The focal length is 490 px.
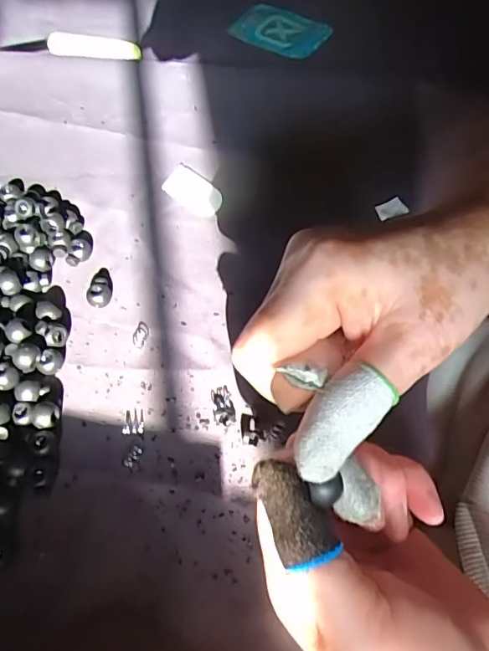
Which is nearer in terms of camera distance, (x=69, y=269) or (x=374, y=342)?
(x=374, y=342)

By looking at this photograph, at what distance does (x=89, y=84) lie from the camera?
0.427 metres

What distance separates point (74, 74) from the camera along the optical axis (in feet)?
1.442

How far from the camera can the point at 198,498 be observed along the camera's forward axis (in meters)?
0.260

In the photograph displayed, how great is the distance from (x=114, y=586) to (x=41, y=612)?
0.115ft

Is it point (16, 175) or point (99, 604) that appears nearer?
point (99, 604)

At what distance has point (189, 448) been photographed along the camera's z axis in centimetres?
27.8

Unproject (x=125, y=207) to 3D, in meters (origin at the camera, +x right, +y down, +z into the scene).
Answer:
(-0.090, -0.089, 0.366)

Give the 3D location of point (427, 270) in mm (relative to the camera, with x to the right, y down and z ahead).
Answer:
(63, -19, 167)

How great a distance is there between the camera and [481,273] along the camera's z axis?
172 mm

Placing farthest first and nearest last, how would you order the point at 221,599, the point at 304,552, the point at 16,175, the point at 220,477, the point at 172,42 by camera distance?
the point at 172,42 → the point at 16,175 → the point at 220,477 → the point at 221,599 → the point at 304,552

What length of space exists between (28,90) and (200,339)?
11.33 inches

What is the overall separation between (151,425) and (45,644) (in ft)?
0.375

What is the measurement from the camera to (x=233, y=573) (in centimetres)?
24.6

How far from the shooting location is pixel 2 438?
269 mm

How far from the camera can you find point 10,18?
509 millimetres

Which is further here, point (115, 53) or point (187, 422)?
point (115, 53)

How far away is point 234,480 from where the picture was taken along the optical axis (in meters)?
0.269

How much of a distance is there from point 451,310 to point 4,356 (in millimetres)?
245

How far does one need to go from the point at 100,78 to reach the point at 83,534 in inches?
14.83

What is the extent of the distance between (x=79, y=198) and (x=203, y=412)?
7.72 inches

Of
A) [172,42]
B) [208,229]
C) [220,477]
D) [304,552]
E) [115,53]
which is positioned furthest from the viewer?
[172,42]

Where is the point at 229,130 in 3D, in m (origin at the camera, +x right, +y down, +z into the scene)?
(-0.012, -0.160, 0.401)
